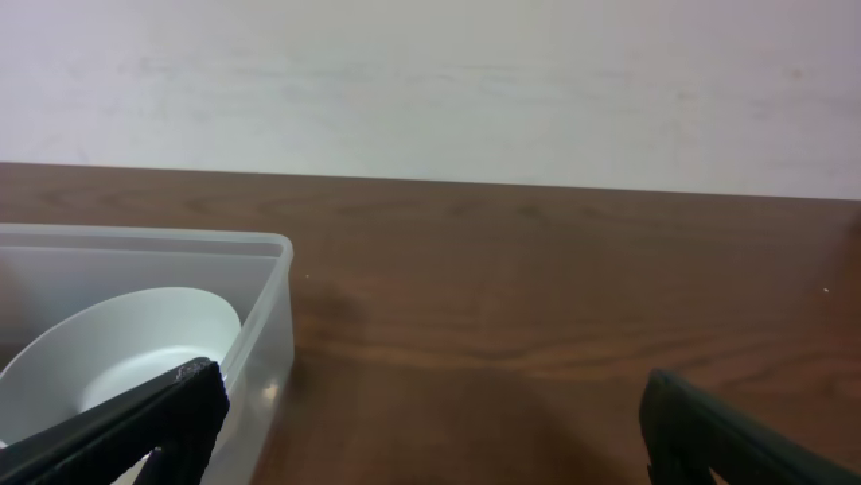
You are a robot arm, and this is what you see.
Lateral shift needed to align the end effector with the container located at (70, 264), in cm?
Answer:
24.9 to the left
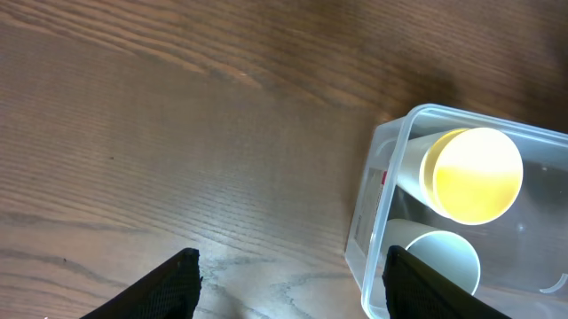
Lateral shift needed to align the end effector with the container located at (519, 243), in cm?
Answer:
28.4 to the right
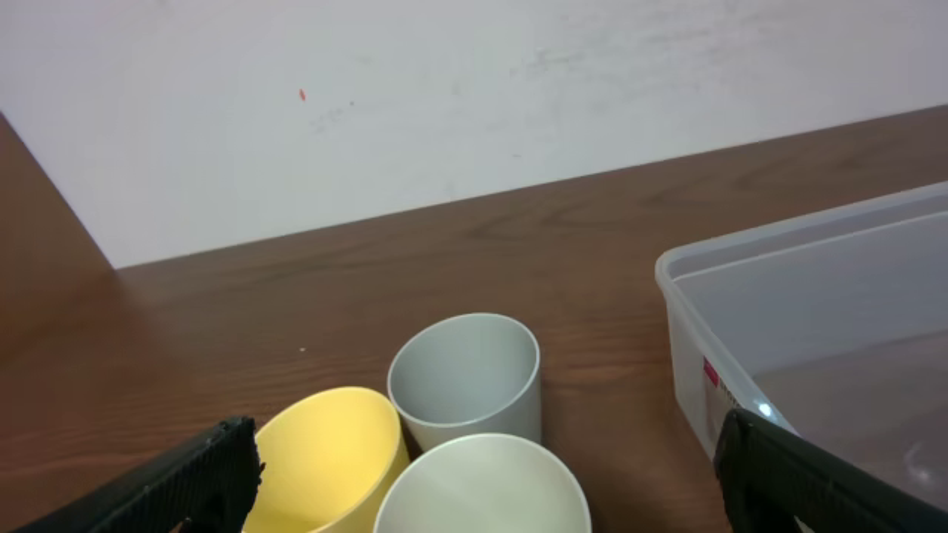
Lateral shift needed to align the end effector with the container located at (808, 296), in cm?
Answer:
19.0 to the right
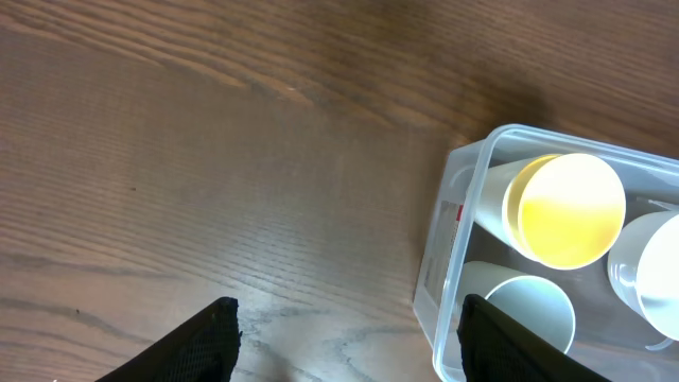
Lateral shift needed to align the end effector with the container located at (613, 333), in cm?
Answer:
27.9 to the right
